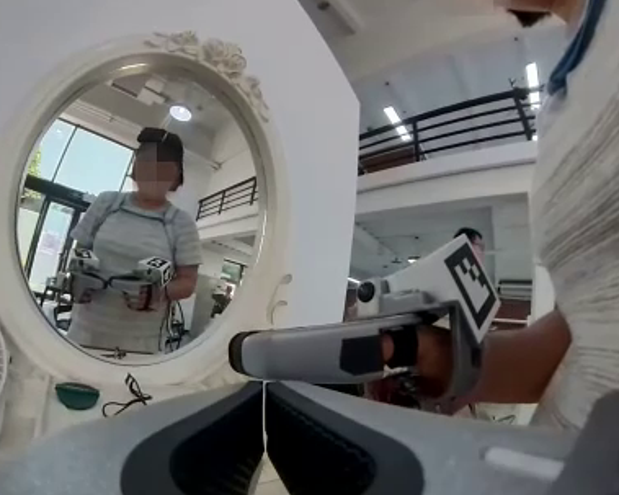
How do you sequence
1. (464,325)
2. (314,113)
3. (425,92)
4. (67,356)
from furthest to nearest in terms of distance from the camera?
1. (425,92)
2. (314,113)
3. (67,356)
4. (464,325)

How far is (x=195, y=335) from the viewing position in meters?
0.411

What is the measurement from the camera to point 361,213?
3030mm

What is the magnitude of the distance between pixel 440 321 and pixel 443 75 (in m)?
5.051

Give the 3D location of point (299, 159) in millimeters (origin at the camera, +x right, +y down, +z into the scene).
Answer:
(-22, -237, 649)

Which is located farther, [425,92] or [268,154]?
[425,92]

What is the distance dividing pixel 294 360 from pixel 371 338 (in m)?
0.042

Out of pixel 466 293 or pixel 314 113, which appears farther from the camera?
pixel 314 113

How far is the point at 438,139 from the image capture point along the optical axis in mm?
3123

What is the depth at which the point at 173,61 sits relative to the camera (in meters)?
0.373

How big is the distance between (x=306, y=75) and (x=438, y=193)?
2236 mm

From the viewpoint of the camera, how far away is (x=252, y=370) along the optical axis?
4.23 inches

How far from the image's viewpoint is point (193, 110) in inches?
17.83

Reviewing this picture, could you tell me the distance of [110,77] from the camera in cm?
30.5

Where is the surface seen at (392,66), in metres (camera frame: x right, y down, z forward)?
(1.345, -2.740, 3.326)

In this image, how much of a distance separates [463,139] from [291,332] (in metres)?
3.860

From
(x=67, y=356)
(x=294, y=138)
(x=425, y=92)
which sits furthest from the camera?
(x=425, y=92)

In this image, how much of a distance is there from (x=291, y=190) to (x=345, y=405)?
574 millimetres

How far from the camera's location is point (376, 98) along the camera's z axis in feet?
13.960

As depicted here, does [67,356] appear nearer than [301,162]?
Yes

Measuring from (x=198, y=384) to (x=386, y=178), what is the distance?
2.914 metres

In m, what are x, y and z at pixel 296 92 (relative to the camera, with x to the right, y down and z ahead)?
(-0.025, -0.452, 0.661)

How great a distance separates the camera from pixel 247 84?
1.594 feet
